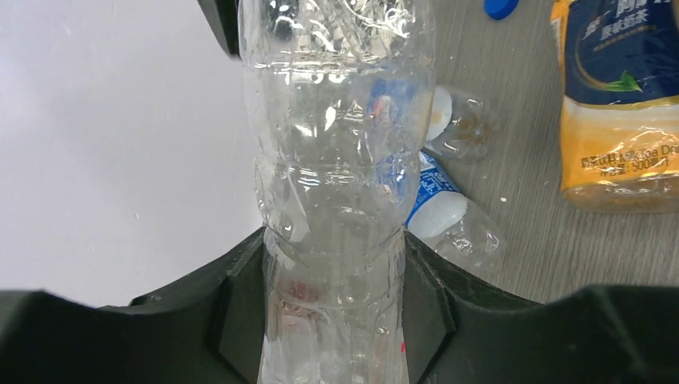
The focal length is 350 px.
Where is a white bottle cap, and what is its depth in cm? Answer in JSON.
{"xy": [442, 104], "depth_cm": 31.6}
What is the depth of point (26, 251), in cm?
55.4
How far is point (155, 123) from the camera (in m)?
0.621
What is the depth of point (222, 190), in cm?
70.4
